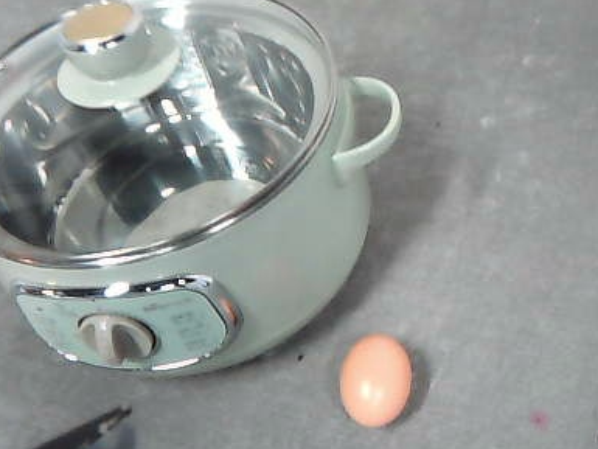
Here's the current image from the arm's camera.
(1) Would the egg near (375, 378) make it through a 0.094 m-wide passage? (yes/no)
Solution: Yes.
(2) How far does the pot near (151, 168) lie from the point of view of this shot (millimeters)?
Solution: Somewhere near 519 mm.
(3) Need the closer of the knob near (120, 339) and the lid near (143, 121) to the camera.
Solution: The closer one is the knob.
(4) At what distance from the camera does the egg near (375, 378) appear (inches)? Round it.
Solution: Estimated at 16 in.
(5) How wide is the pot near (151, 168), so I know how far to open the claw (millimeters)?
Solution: 226 mm
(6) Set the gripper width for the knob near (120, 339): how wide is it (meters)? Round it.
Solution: roughly 0.04 m
